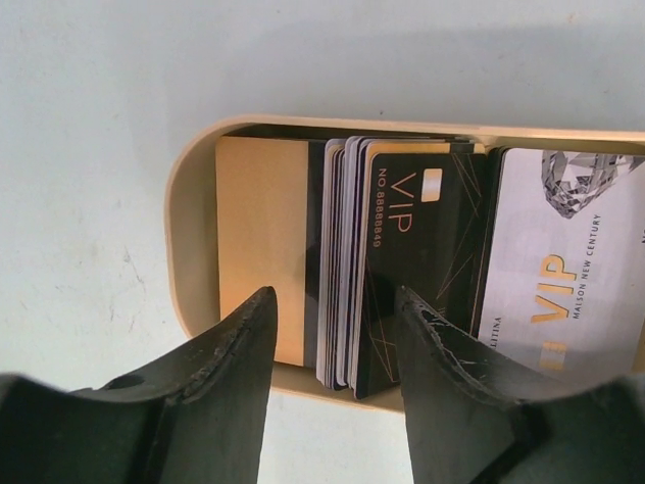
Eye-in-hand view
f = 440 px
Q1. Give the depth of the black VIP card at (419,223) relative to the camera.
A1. Around 5.7 in

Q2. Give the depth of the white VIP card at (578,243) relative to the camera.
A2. Around 5.8 in

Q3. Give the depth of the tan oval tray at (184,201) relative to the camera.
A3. Around 6.4 in

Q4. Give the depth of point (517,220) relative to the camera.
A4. Around 6.0 in

